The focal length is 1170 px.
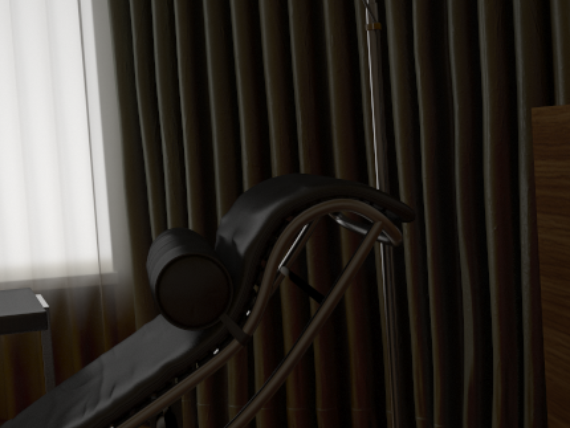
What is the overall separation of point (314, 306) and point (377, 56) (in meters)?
0.97

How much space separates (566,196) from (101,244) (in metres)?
1.87

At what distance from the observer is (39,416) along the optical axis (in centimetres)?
224

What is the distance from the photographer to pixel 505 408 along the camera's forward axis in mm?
2825

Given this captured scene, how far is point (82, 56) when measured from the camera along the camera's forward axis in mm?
3626

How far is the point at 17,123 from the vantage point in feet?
11.9

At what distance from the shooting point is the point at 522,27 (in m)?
2.73

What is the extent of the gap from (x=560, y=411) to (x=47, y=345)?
4.27 feet

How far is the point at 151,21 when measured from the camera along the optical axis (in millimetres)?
3488

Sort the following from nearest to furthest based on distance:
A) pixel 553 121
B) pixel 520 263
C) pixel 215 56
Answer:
pixel 553 121, pixel 520 263, pixel 215 56

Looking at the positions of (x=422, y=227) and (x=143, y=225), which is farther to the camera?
(x=143, y=225)

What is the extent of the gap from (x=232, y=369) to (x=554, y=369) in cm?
126

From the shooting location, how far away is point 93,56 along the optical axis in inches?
143

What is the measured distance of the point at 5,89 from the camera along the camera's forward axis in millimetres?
3641

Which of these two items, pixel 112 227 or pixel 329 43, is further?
pixel 112 227

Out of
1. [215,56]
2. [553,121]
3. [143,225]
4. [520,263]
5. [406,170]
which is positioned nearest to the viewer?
[553,121]

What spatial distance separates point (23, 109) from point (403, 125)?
49.9 inches

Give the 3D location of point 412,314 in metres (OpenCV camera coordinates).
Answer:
(0.33, 0.26, 3.06)

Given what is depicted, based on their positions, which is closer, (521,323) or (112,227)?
(521,323)

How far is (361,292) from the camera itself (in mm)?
3179

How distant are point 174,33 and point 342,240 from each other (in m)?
0.81

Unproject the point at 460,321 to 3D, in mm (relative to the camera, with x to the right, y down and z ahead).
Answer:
(447, 274, 2999)

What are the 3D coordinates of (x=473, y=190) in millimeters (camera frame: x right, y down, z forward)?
(460, -58, 2871)
